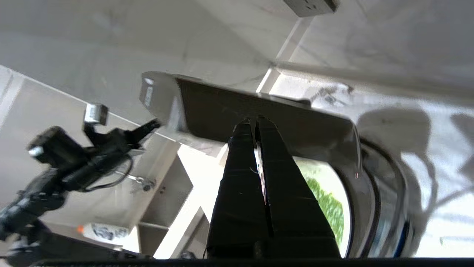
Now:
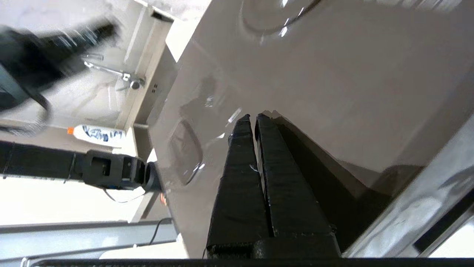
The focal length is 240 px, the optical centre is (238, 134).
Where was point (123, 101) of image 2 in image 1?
[132, 201]
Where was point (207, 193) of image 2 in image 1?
out of view
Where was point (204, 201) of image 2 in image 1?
out of view
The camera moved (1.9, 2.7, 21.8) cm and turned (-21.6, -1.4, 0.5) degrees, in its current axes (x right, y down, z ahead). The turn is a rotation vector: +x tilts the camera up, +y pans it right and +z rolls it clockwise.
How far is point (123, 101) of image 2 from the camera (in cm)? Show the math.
In image 1: (132, 201)
Lens distortion: small
Without the rotation = (132, 201) rotated by (21.6, 1.4, -0.5) degrees = (142, 109)
Parallax in x = 142 - 123 = 19 px
Pixels from centre = 142 - 238 = -96 px
Depth = (focal length * move right - pixels from centre * move ahead) / parallax = (240 * 1.9 - (-96) * 21.8) / 19 = (456 - (-2092.8)) / 19 = 2548.8 / 19 = 134.1 cm
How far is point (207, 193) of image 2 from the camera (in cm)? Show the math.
In image 1: out of view, so can't triangulate
Depth by eye ~ 19.7 cm
